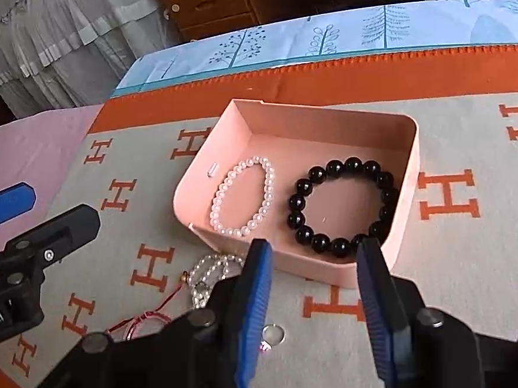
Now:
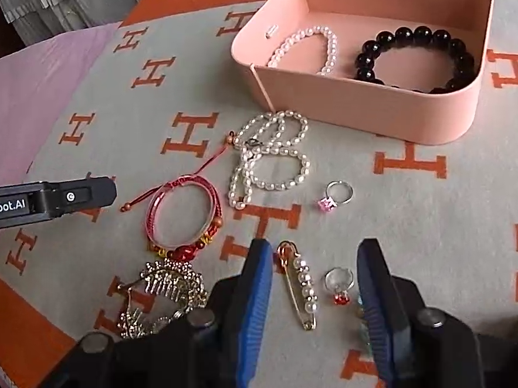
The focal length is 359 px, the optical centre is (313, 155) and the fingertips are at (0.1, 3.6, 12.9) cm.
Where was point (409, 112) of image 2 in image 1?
[329, 267]
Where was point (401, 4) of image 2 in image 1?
[333, 131]
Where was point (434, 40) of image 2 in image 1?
[363, 172]
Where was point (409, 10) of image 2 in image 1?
[343, 135]
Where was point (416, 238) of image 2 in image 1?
[337, 376]
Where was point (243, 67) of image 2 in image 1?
[183, 225]
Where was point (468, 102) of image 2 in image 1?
[390, 245]
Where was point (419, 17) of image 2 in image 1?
[353, 141]
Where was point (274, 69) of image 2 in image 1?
[210, 227]
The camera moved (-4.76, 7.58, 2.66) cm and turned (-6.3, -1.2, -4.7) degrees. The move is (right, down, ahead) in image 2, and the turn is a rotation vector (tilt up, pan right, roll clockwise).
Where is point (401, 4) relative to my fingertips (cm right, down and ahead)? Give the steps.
Match in image 1: (333, 131)
Lens distortion: too large to triangulate
Depth by eye ≈ 27.9 cm
Right of the camera ≈ 7.5 cm
Down from the camera ≈ -12.9 cm
Offset = (right, down, depth) - fingertips = (7.5, -12.9, 27.9) - (0.1, 3.6, 12.9) = (7.4, -16.5, 15.0) cm
Between the fingers? no
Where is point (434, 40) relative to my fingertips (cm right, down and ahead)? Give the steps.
Match in image 1: (363, 172)
Lens distortion: too large to triangulate
Depth by eye ≈ 25.8 cm
Right of the camera ≈ 9.4 cm
Down from the camera ≈ -9.0 cm
Offset = (right, down, depth) - fingertips = (9.4, -9.0, 25.8) - (0.1, 3.6, 12.9) = (9.3, -12.6, 12.9) cm
Between the fingers? no
